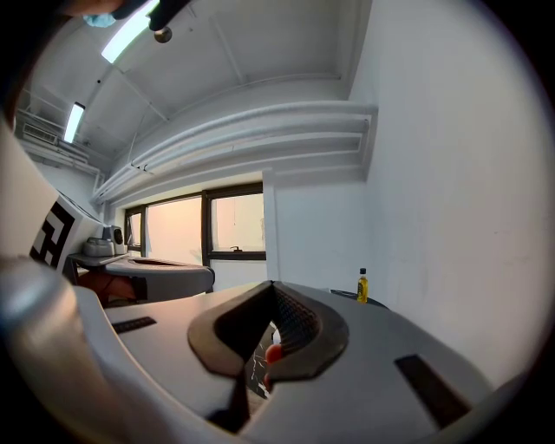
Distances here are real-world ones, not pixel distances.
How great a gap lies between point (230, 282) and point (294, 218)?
48.32 inches

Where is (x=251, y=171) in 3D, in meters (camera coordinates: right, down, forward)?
(-0.266, -0.513, 1.361)

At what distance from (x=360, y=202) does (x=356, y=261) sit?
1.876 feet

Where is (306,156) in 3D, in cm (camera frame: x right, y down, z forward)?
(32.9, -66.4, 130.8)

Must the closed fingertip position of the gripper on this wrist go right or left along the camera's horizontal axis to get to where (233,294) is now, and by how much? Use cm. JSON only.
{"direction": "left", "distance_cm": 2.2}

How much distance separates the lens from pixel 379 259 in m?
0.976

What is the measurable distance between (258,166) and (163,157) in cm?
117.1

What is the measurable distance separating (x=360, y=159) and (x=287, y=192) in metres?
0.879

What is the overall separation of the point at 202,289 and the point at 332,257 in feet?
4.070

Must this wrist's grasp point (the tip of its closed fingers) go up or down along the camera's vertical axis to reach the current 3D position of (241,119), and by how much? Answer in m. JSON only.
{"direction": "up", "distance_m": 0.825}

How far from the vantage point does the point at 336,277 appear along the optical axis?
1.125 meters

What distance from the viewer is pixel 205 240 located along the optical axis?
5.541 feet

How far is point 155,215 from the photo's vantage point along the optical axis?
2.022 metres

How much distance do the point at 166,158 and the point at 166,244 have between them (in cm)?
149.3

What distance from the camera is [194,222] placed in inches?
71.42

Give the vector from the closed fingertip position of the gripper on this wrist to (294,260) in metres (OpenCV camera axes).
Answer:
(0.186, 0.349, 1.115)

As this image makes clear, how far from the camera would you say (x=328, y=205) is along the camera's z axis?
1216 mm

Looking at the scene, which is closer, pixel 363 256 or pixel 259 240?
pixel 363 256

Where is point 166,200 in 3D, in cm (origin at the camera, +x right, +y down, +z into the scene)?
(-194.2, -31.8, 192.5)

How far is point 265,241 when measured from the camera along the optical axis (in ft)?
4.124

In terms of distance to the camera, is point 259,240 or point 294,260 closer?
point 294,260

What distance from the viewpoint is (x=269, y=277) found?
1.217 m

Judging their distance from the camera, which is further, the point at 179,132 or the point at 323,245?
the point at 179,132

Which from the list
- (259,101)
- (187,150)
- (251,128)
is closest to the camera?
(251,128)

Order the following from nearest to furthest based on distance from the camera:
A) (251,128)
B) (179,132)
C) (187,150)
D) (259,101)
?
(251,128)
(187,150)
(259,101)
(179,132)

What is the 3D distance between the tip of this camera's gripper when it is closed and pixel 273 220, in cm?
116.0

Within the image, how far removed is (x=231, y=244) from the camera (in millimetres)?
1670
